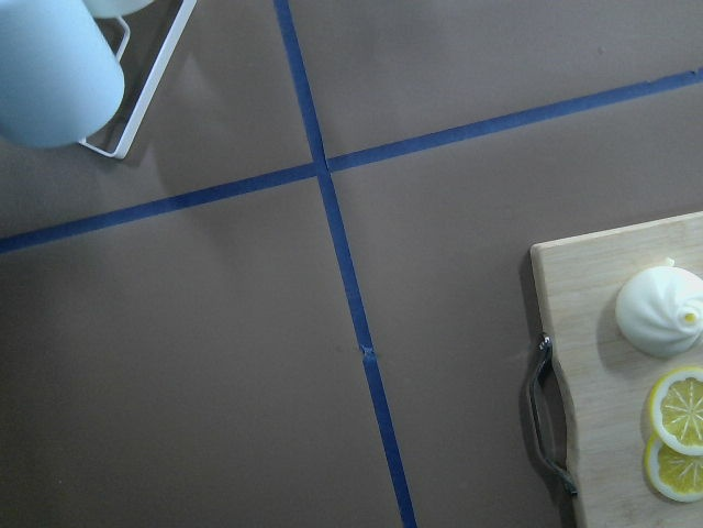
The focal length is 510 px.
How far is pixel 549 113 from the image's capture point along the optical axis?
1.140 feet

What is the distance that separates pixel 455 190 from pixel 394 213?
0.04 m

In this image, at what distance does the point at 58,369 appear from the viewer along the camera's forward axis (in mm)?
356

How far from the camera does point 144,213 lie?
1.147ft

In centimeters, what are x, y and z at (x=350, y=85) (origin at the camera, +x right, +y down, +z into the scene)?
(-0.1, -12.3, 34.6)

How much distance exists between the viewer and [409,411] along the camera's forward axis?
35.9 cm

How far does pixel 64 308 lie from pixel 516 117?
33.8 centimetres

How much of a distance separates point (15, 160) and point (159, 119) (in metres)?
0.10

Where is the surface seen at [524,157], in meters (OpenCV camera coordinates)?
(0.118, -0.075, 0.349)

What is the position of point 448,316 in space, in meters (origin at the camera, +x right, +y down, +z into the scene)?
(0.067, 0.034, 0.355)

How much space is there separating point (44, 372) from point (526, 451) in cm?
34.3

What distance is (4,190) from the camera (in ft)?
1.14

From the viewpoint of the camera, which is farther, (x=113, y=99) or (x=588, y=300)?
(x=588, y=300)

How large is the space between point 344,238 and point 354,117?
0.270 ft

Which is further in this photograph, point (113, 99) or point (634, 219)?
point (634, 219)

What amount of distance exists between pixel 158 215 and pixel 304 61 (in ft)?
0.47

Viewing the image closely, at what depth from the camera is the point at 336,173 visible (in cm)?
35.0

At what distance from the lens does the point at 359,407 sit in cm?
35.9

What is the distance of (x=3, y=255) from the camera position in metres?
0.35

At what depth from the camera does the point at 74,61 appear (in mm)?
236
